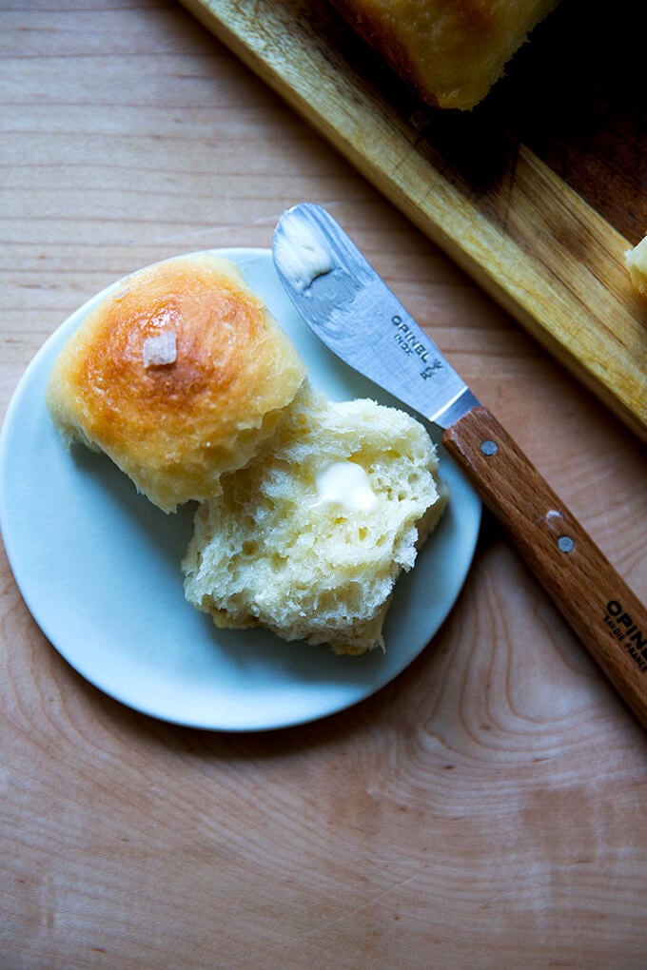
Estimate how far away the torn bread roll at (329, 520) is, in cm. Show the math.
Endpoints: (368, 399), (263, 629)
Actual span: about 6.0 cm
Apparent span = sqrt((368 - 263)^2 + (629 - 399)^2) = 253 px
Focal length: about 1480 px
Distance = focal length * actual span / apparent span = 1480 * 6.0 / 253 = 35.1 cm
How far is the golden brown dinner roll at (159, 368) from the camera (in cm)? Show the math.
Endpoints: (223, 259), (69, 442)
Actual span: about 5.4 cm
Apparent span = sqrt((223 - 69)^2 + (442 - 259)^2) = 239 px
Distance = focal length * actual span / apparent span = 1480 * 5.4 / 239 = 33.4 cm
